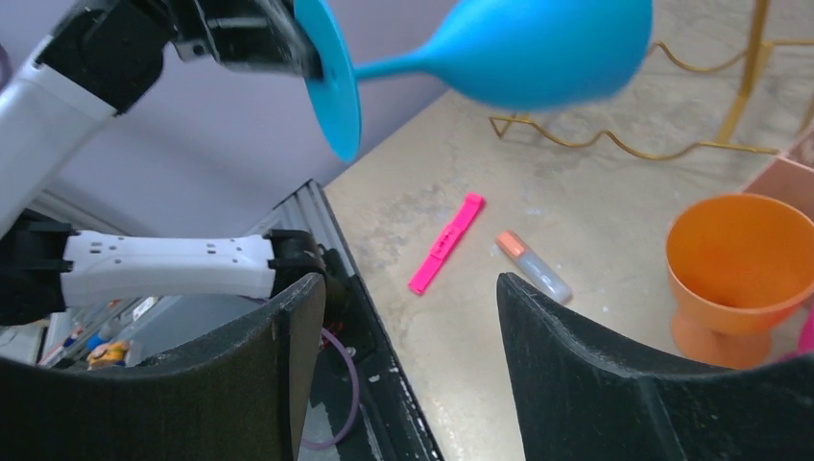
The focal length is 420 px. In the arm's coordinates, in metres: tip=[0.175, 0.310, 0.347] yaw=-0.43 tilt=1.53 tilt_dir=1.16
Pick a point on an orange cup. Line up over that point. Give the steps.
Orange cup: at (741, 235)
Where the gripper would land: (578, 439)
Error right in the image ≈ 0.158 m
Error up in the image ≈ 0.097 m
Image right, in the arm's axes = (cos(yaw), sin(yaw)) = (cos(-0.43), sin(-0.43)) = (0.909, -0.417)
Image up, in the arm's axes = (-sin(yaw), cos(yaw)) = (0.417, 0.909)
Move = error right * image right + error up * image up = 0.158 * (0.909, -0.417) + 0.097 * (0.417, 0.909) = (0.184, 0.022) m
Target = tip + move = (0.175, 0.310) + (0.184, 0.022) = (0.359, 0.332) m
Length of the move = sqrt(0.184^2 + 0.022^2) = 0.185 m
Lined up before moving (within 0.02 m)? 0.185 >= 0.02, so no
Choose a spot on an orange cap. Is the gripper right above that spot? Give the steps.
Orange cap: at (510, 242)
Where the gripper would land: (578, 439)
Error right in the image ≈ -0.028 m
Error up in the image ≈ 0.222 m
Image right, in the arm's axes = (cos(yaw), sin(yaw)) = (cos(-0.43), sin(-0.43)) = (0.909, -0.417)
Image up, in the arm's axes = (-sin(yaw), cos(yaw)) = (0.417, 0.909)
Move = error right * image right + error up * image up = -0.028 * (0.909, -0.417) + 0.222 * (0.417, 0.909) = (0.067, 0.213) m
Target = tip + move = (0.175, 0.310) + (0.067, 0.213) = (0.242, 0.523) m
Length of the move = sqrt(0.067^2 + 0.213^2) = 0.223 m
Lined up (within 0.02 m)? 0.223 >= 0.02, so no
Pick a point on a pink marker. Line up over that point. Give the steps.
Pink marker: at (450, 235)
Where the gripper would land: (578, 439)
Error right in the image ≈ -0.107 m
Error up in the image ≈ 0.261 m
Image right, in the arm's axes = (cos(yaw), sin(yaw)) = (cos(-0.43), sin(-0.43)) = (0.909, -0.417)
Image up, in the arm's axes = (-sin(yaw), cos(yaw)) = (0.417, 0.909)
Move = error right * image right + error up * image up = -0.107 * (0.909, -0.417) + 0.261 * (0.417, 0.909) = (0.012, 0.282) m
Target = tip + move = (0.175, 0.310) + (0.012, 0.282) = (0.187, 0.592) m
Length of the move = sqrt(0.012^2 + 0.282^2) = 0.282 m
Lined up before moving (within 0.02 m)? 0.282 >= 0.02, so no
